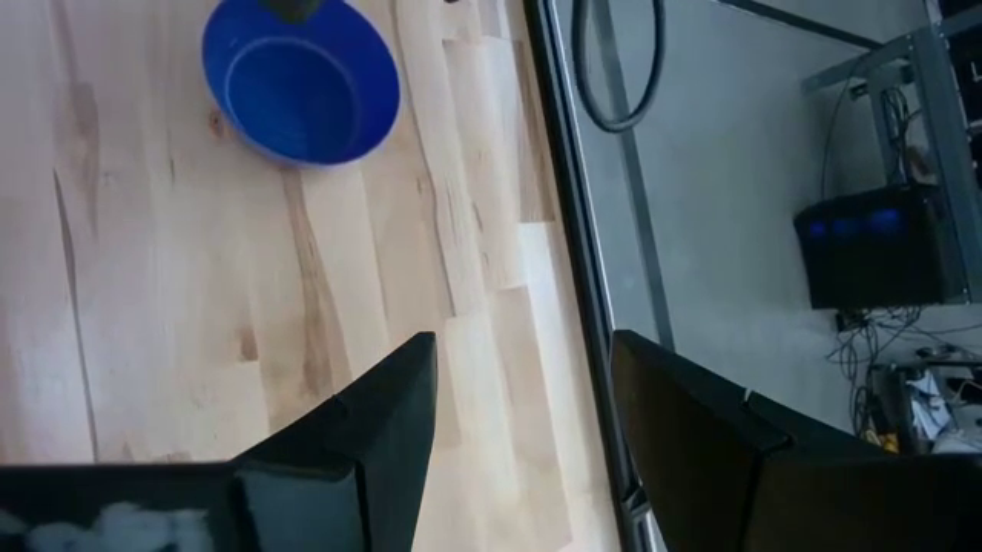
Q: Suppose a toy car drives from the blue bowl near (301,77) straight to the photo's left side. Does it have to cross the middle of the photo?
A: No
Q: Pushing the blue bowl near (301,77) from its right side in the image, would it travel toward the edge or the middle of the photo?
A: The edge
